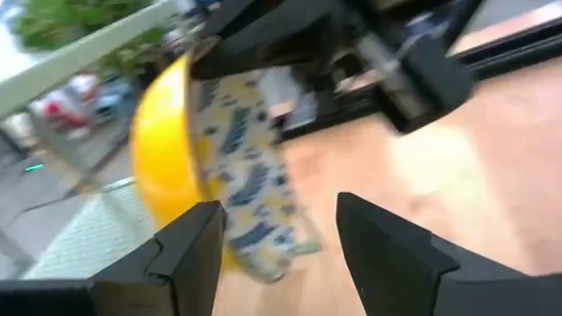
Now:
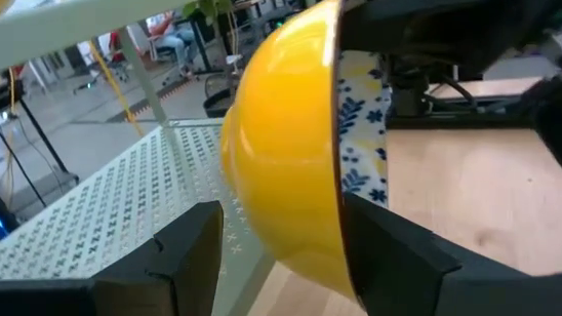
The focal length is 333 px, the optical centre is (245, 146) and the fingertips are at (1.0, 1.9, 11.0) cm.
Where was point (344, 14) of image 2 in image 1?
[194, 63]
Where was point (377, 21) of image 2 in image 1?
[232, 55]
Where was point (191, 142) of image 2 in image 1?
[132, 199]
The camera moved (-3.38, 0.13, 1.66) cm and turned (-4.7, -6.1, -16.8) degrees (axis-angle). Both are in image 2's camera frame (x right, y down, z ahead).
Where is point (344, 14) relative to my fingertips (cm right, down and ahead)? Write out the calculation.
In image 1: (194, 63)
Lens distortion: small
With the camera's turn undone = (194, 63) rotated by (4.7, 6.1, 16.8) degrees = (259, 28)
Shift in x = 259 − 344 = -85 px
Pixels from centre = 259 − 245 = 14 px
Depth = (focal length × move right − pixels from centre × move ahead) ÷ shift = (333 × (-3.38) − 14 × 1.66) ÷ (-85) = (-1125.54 − 23.24) ÷ (-85) = -1148.78 ÷ (-85) = 13.5 cm
Right of the camera = (x − centre x) × depth ÷ focal length = (344 − 245) × 13.5 ÷ 333 = 4.0 cm
Down from the camera = (y − centre y) × depth ÷ focal length = (14 − 146) × 13.5 ÷ 333 = -5.4 cm
From the fingertips = (right, down, depth) − fingertips = (4.0, -5.4, 13.5) − (1.0, 1.9, 11.0) = (3.0, -7.3, 2.5) cm
Between the fingers? no
